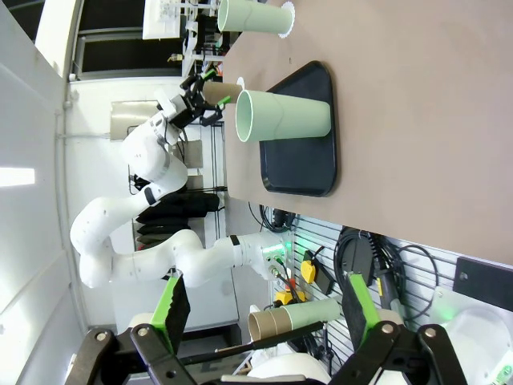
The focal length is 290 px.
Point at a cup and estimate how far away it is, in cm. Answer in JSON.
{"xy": [266, 115], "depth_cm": 43.9}
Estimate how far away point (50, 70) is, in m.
2.73
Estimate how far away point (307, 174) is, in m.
0.60
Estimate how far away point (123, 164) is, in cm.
378.4
